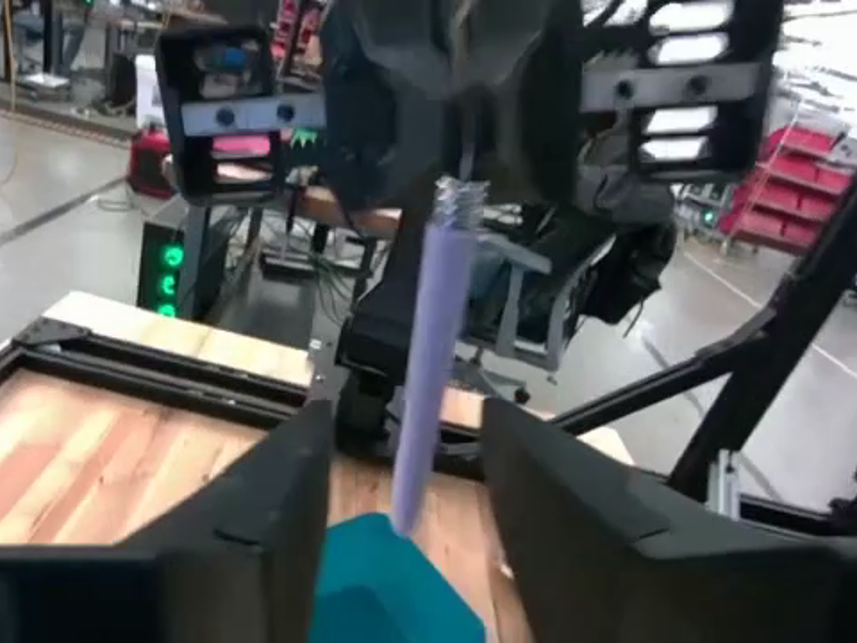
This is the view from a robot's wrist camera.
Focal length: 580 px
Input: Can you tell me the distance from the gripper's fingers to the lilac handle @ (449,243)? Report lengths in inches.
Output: 1.8 inches
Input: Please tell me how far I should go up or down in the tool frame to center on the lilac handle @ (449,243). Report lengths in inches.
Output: up: 1.1 inches
